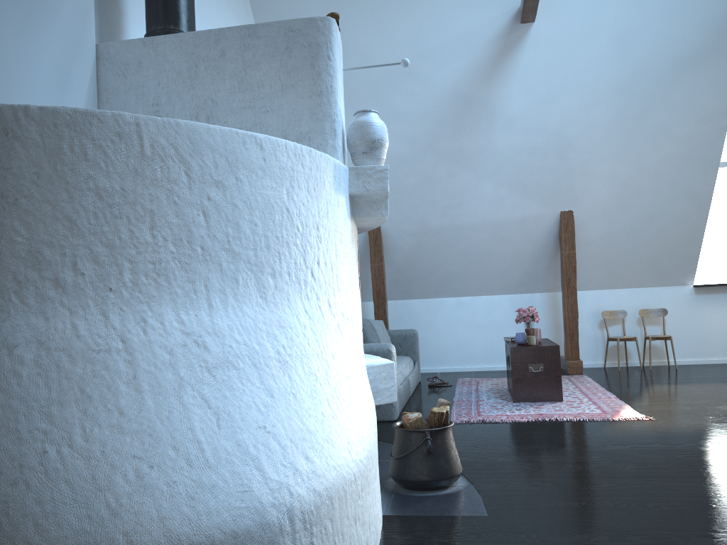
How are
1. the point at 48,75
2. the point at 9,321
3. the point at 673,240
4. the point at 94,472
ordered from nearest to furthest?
1. the point at 94,472
2. the point at 9,321
3. the point at 48,75
4. the point at 673,240

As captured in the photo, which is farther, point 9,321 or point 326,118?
point 326,118

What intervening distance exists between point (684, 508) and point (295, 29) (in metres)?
2.76

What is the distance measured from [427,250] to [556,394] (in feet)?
8.88

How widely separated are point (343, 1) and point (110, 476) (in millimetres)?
5346

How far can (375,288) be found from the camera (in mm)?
7598

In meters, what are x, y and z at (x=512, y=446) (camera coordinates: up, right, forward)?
(-1.10, 0.94, 3.99)

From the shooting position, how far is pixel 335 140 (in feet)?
9.59

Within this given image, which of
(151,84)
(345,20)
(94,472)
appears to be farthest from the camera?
(345,20)

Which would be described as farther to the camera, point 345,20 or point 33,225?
point 345,20

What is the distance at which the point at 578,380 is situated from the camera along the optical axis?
669cm

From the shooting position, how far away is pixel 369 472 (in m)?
2.34

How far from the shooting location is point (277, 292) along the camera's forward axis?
7.44ft

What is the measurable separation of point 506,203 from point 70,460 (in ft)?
20.2

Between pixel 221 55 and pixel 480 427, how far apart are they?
122 inches

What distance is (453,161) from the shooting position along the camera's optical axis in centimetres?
688

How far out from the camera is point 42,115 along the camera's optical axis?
185 centimetres

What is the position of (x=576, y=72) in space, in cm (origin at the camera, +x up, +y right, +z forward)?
(196, 208, 615)

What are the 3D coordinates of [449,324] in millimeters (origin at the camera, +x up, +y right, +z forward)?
(-671, 1100, 8093)

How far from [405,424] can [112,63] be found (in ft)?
7.64

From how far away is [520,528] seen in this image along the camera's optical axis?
2.59 meters

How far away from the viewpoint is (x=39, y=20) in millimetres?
2695

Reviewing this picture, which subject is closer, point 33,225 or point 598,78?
point 33,225
